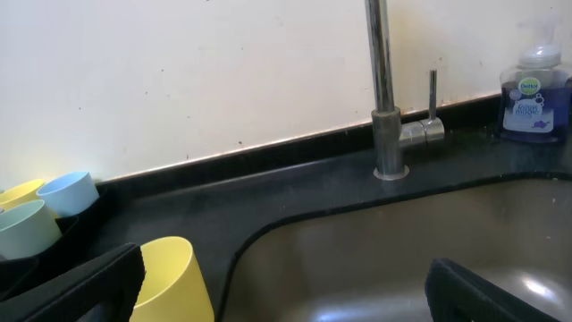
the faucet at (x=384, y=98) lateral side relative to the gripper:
right
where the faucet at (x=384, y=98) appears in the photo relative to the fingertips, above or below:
above
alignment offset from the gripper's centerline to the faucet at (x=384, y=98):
right 12.9 cm and down 3.3 cm
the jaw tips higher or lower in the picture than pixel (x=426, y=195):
lower
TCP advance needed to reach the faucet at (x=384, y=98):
32.2 cm
